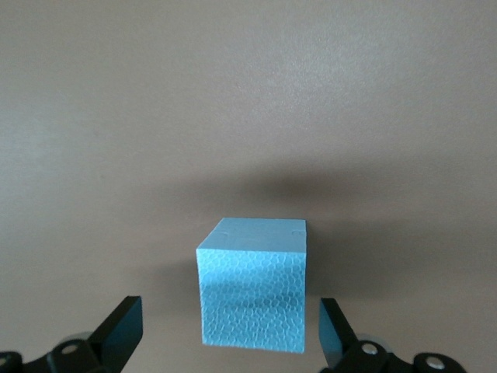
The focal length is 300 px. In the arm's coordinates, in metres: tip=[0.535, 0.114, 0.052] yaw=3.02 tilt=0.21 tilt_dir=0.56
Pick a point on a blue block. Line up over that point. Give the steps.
Blue block: at (252, 291)
Where the gripper would land: (232, 303)
Offset right in the picture ≈ 0.012 m
Offset up in the picture ≈ 0.009 m
Picture right, in the arm's axes = (cos(yaw), sin(yaw)) = (cos(3.02), sin(3.02)) = (-0.993, 0.121)
Picture up, in the arm's axes = (-sin(yaw), cos(yaw)) = (-0.121, -0.993)
Move = offset right × picture right + offset up × picture up = 0.012 × (-0.993, 0.121) + 0.009 × (-0.121, -0.993) = (-0.013, -0.007) m
Target = tip + move = (0.535, 0.114) + (-0.013, -0.007) = (0.522, 0.107) m
Length of the move = √((-0.013)² + (-0.007)²) = 0.015 m
Lined up already (within 0.02 m)? 0.015 < 0.02, so yes
